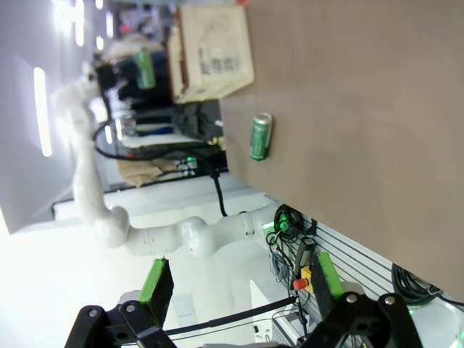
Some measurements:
Operator: What is the length of the can at pixel (263, 121) at its widest or tallest, whichever is longer?
A: 6.8 cm
B: 13.5 cm
Robot: B
Operator: Does the can at pixel (263, 121) fit in 3.8 cm of space side to side?
A: Yes
B: No
Robot: B
Operator: Estimate the distance between the camera and the can at pixel (263, 121).
A: 66.7 cm
B: 38.5 cm
Robot: A
